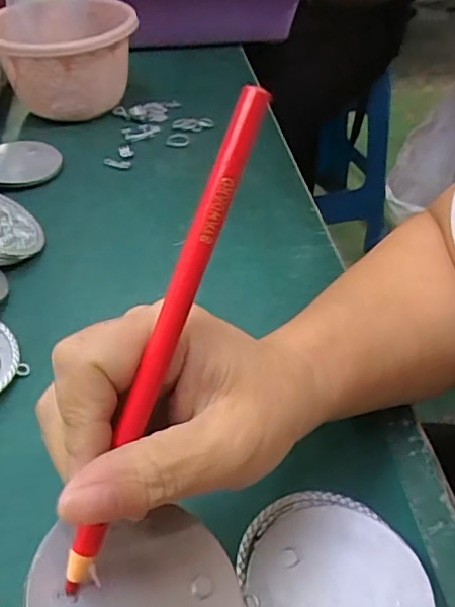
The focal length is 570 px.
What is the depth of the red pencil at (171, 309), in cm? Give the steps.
Edge pixels: (260, 88), (69, 593)
Actual span across the view ≈ 16.8 cm
Span in the image = √((260 − 69)² + (593 − 88)²) = 540 px
Distance from the camera = focal length × actual span ÷ span in the image = 570 × 16.8 ÷ 540 = 17.7 cm
